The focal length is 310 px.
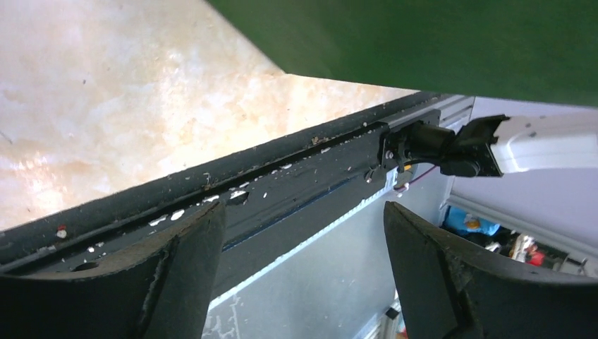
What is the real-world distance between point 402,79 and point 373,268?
49.2cm

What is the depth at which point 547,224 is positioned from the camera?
68.8 centimetres

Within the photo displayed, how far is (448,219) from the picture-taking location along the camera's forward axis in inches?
34.21

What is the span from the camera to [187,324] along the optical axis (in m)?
0.102

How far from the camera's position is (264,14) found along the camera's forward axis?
0.644 ft

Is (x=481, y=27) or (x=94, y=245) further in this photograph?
(x=94, y=245)

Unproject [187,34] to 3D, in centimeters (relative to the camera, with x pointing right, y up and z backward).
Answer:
(-8.4, 9.7, -21.7)

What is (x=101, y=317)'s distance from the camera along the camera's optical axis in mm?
60

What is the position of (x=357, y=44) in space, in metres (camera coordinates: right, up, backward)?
(0.030, 0.072, -0.174)

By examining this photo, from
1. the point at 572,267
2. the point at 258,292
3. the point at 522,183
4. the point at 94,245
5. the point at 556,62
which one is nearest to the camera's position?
the point at 556,62

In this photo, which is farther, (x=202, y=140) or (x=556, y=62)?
(x=202, y=140)

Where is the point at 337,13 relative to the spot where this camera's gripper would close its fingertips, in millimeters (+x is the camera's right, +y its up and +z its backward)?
(17, 100, -8)

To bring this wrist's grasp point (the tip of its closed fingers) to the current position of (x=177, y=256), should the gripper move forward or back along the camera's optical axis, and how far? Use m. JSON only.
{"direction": "back", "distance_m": 0.056}

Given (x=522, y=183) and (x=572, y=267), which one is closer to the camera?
(x=522, y=183)

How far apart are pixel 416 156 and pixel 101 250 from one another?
43.9cm

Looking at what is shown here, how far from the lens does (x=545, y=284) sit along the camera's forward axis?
0.165ft

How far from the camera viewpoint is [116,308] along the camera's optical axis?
64mm

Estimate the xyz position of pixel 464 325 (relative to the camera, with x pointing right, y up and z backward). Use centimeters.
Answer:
(4.0, -3.9, -7.6)

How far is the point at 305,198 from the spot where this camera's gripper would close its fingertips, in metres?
0.228

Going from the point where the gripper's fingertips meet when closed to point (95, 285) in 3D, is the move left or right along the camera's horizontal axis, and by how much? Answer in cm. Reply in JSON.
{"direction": "left", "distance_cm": 4.0}

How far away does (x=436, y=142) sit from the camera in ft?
1.538

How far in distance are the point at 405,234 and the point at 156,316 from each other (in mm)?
88

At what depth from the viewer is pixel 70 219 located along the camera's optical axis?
205 mm

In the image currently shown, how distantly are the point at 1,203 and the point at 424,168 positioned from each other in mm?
613

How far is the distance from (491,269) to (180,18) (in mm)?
230

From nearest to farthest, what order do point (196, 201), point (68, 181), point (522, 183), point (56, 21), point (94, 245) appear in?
1. point (56, 21)
2. point (68, 181)
3. point (94, 245)
4. point (196, 201)
5. point (522, 183)

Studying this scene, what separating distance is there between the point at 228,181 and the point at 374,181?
267 mm
